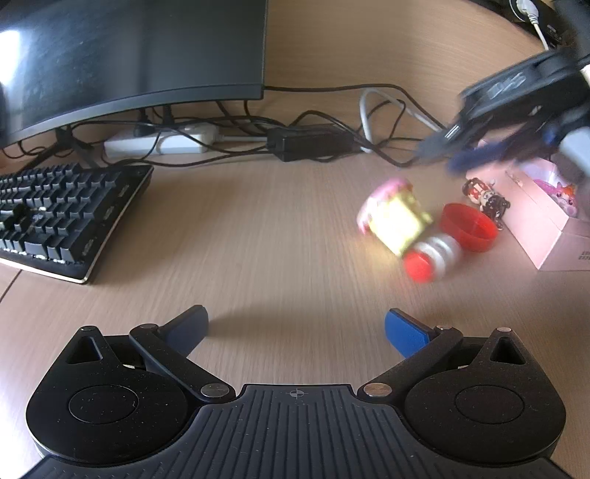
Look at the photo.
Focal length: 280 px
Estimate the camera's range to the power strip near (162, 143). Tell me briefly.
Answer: Approximately 33.7 centimeters.
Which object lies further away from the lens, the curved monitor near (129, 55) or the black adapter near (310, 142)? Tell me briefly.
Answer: the black adapter
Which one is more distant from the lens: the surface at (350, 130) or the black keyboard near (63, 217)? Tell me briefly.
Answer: The surface at (350, 130) is the more distant one.
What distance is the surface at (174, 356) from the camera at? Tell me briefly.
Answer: Maybe 7.4 centimeters.
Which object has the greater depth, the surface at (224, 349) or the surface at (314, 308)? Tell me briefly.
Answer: It would be the surface at (314, 308).
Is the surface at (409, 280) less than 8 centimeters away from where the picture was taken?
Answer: nope
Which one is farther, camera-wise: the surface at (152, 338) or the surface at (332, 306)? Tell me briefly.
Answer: The farther one is the surface at (332, 306).
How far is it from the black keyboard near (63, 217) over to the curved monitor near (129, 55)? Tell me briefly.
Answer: 19.1 centimeters
